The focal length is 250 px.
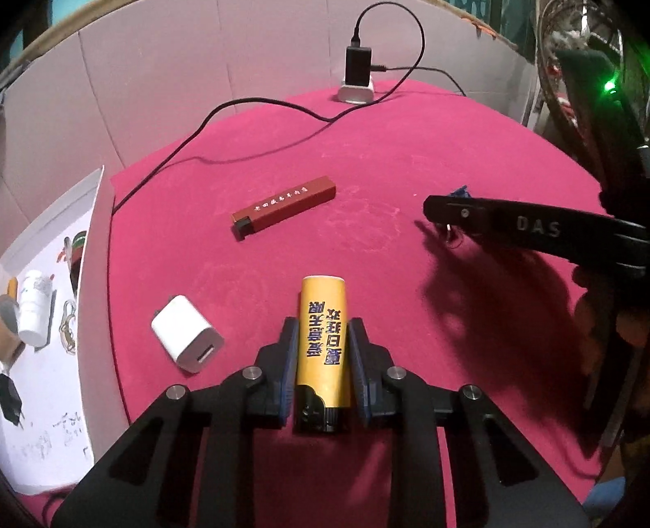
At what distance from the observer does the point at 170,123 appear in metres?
0.28

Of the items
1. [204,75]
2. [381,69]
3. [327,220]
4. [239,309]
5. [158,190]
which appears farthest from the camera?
[381,69]

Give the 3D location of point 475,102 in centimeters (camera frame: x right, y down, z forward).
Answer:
(32.8, -35.0, 39.4)

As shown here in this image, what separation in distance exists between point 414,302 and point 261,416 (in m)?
0.11

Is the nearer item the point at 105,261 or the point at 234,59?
the point at 105,261

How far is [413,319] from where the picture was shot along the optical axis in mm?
133

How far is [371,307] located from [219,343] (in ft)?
0.28

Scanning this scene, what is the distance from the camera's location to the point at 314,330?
0.12 metres

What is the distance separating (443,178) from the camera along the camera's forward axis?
213 mm

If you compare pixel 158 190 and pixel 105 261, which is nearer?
pixel 105 261

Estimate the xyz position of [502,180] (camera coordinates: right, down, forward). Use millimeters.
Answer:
(196, -93, 218)

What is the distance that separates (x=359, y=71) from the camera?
299mm

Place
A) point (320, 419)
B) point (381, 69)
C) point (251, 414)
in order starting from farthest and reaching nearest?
1. point (381, 69)
2. point (320, 419)
3. point (251, 414)

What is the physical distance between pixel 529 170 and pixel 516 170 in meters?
0.03

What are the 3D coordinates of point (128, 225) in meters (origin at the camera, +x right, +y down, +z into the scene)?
(-0.189, -0.038, 0.189)

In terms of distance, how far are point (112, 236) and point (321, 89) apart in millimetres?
420

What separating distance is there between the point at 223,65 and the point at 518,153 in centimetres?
45.0

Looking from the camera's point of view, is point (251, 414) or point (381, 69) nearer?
point (251, 414)

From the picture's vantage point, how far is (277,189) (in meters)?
0.20

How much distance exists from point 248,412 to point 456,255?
0.513ft

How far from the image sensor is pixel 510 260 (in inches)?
6.13

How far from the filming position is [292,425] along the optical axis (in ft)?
0.34

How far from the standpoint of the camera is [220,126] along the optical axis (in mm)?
307
